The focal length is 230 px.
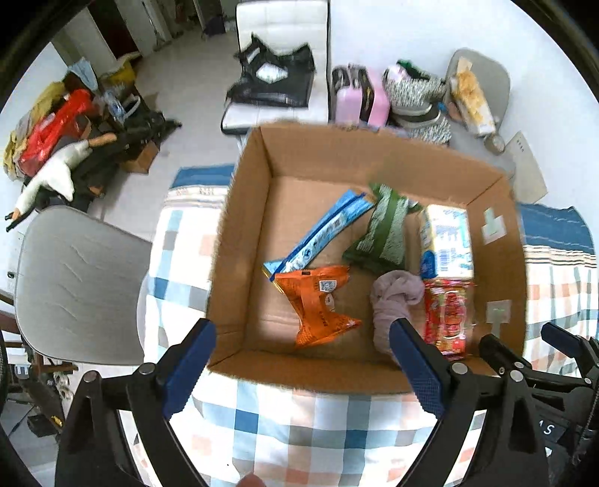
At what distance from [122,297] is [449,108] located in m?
1.524

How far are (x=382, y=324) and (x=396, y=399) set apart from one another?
11.7 cm

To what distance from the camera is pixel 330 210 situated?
310mm

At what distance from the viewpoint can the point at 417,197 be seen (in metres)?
0.326

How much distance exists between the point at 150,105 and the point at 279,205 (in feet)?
7.710

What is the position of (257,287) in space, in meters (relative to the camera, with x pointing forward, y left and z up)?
(0.290, 0.058, -0.043)

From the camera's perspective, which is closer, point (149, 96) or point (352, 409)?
point (352, 409)

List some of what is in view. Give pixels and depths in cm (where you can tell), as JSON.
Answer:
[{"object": "lilac rolled cloth", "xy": [391, 304], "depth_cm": 24.8}, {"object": "orange snack bag", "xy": [318, 304], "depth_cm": 25.9}, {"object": "grey chair", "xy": [75, 277]}]

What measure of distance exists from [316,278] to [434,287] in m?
0.155

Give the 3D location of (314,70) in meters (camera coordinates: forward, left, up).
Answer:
(0.812, -0.054, 0.848)

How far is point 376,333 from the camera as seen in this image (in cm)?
24.8

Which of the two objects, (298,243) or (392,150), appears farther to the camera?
(298,243)

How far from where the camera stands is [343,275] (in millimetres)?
279

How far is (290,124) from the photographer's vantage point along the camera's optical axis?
9.16 inches

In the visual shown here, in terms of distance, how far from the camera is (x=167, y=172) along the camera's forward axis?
49.74 inches

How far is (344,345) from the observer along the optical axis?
270 mm

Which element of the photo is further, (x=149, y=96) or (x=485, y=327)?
(x=149, y=96)

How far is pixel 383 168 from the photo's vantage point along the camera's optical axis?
0.280 m
